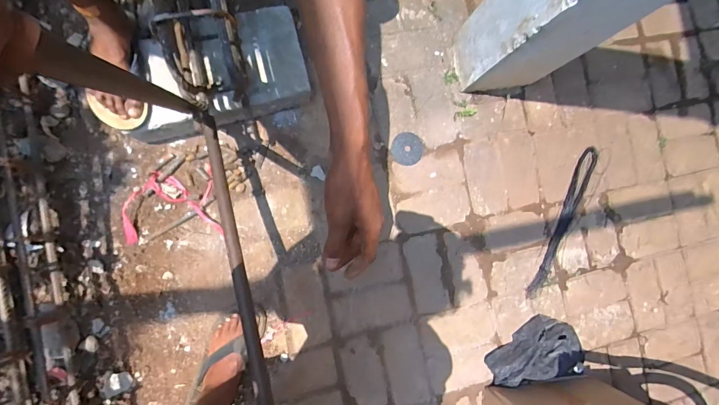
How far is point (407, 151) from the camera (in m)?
0.888
